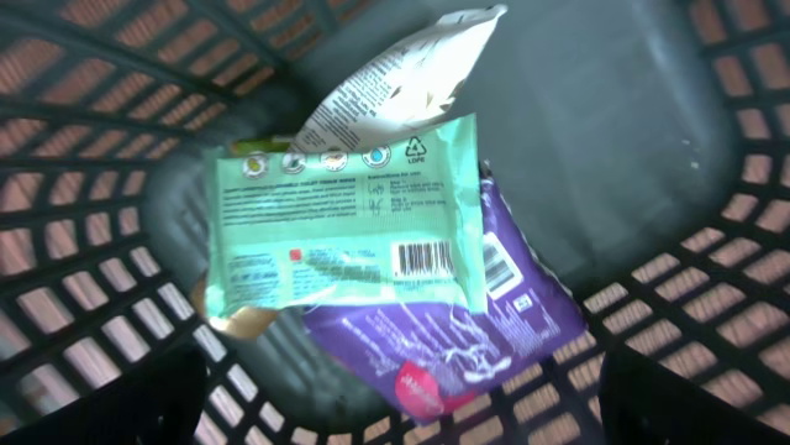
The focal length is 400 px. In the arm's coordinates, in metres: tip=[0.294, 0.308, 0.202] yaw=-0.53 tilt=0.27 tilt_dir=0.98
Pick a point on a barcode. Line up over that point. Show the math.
Barcode: pixel (421, 258)
Spot straight below the gripper: (391, 266)
Offset right in the picture ≈ 0.013 m
Offset up in the picture ≈ 0.003 m
Picture right, in the arm's axes = (cos(yaw), sin(yaw)) = (cos(-0.53), sin(-0.53)) = (0.863, -0.506)
Picture up, in the arm's axes = (-sin(yaw), cos(yaw)) = (0.506, 0.863)
Move = offset right × picture right + offset up × picture up = 0.013 × (0.863, -0.506) + 0.003 × (0.506, 0.863) = (0.013, -0.004) m
New position = tip + move = (0.294, 0.308) + (0.013, -0.004) = (0.307, 0.304) m
Distance to move = √(0.013² + (-0.004)²) = 0.014 m
Lined up already (within 0.02 m)? 0.014 < 0.02, so yes
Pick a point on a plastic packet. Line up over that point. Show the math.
Plastic packet: pixel (343, 228)
Spot straight below the gripper: (391, 266)
Offset right in the picture ≈ -0.022 m
Offset up in the picture ≈ 0.015 m
Picture right, in the arm's axes = (cos(yaw), sin(yaw)) = (cos(-0.53), sin(-0.53)) = (0.863, -0.506)
Picture up, in the arm's axes = (-sin(yaw), cos(yaw)) = (0.506, 0.863)
Move = offset right × picture right + offset up × picture up = -0.022 × (0.863, -0.506) + 0.015 × (0.506, 0.863) = (-0.011, 0.024) m
New position = tip + move = (0.294, 0.308) + (-0.011, 0.024) = (0.283, 0.332) m
Distance to move = √((-0.011)² + 0.024²) = 0.026 m
Lined up already (within 0.02 m)? 0.026 ≥ 0.02, so no
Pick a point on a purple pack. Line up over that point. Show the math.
Purple pack: pixel (435, 354)
Spot straight below the gripper: (391, 266)
Offset right in the picture ≈ 0.025 m
Offset up in the picture ≈ -0.060 m
Picture right, in the arm's axes = (cos(yaw), sin(yaw)) = (cos(-0.53), sin(-0.53)) = (0.863, -0.506)
Picture up, in the arm's axes = (-sin(yaw), cos(yaw)) = (0.506, 0.863)
Move = offset right × picture right + offset up × picture up = 0.025 × (0.863, -0.506) + (-0.060) × (0.506, 0.863) = (-0.009, -0.064) m
New position = tip + move = (0.294, 0.308) + (-0.009, -0.064) = (0.285, 0.244) m
Distance to move = √((-0.009)² + (-0.064)²) = 0.065 m
Lined up already (within 0.02 m)? 0.065 ≥ 0.02, so no
